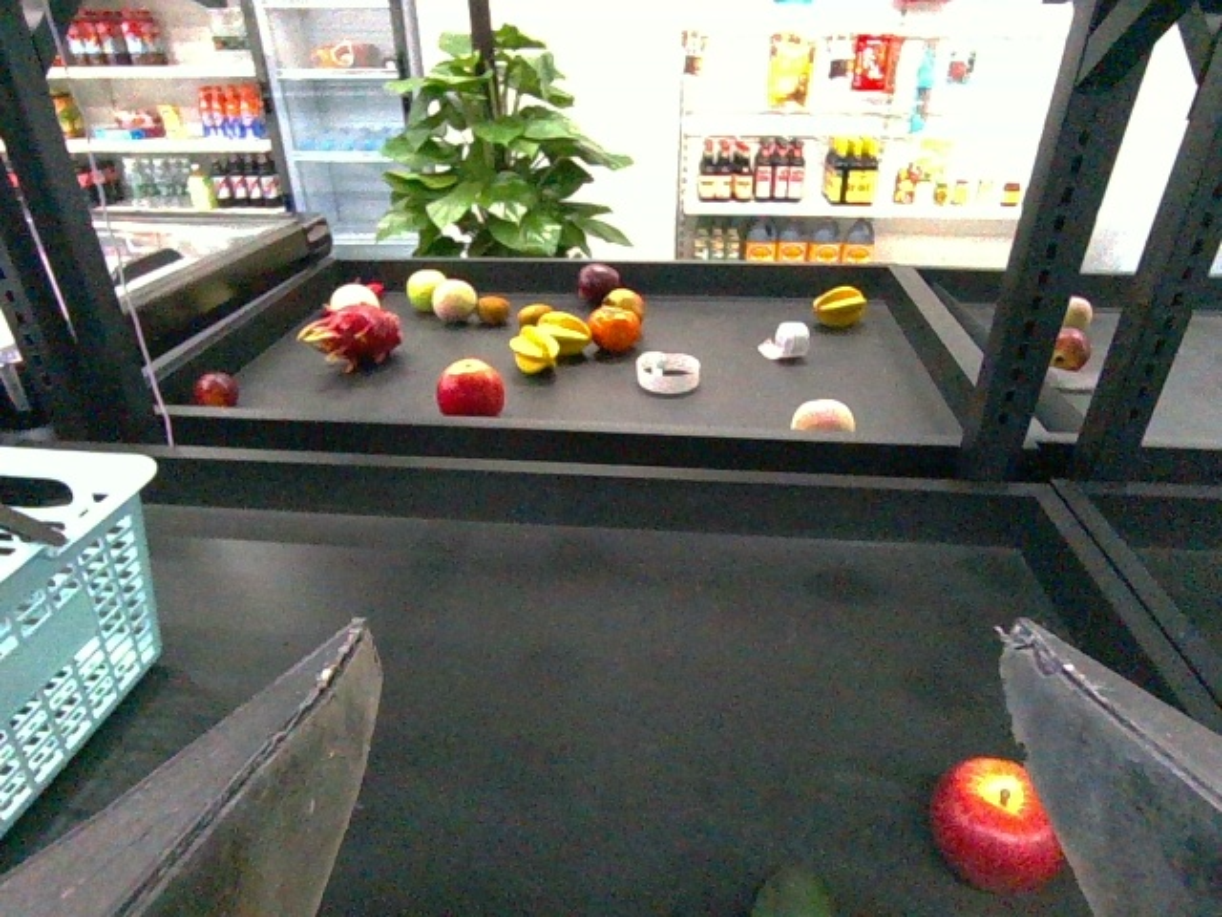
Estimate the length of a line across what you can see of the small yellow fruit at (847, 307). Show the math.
Real span ≈ 9.1 cm
Edge pixels: (814, 307), (865, 307)
Span in pixels = 865 - 814 = 51 px
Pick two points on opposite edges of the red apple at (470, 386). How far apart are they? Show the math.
Real span ≈ 8.9 cm
Edge pixels: (438, 386), (503, 386)
Span in pixels = 503 - 438 = 65 px
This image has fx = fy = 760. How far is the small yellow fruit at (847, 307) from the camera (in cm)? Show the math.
Distance from the camera = focal length · real span / span in pixels = 760 · 9.1 / 51 = 135.6 cm
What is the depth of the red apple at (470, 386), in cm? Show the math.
Distance from the camera = focal length · real span / span in pixels = 760 · 8.9 / 65 = 104.1 cm
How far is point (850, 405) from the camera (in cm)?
108.9
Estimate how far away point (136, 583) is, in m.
0.60
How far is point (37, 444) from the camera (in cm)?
90.4
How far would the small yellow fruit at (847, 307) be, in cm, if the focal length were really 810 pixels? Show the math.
Distance from the camera = focal length · real span / span in pixels = 810 · 9.1 / 51 = 144.5 cm
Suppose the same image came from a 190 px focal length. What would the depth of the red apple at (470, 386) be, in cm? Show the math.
Distance from the camera = focal length · real span / span in pixels = 190 · 8.9 / 65 = 26.0 cm
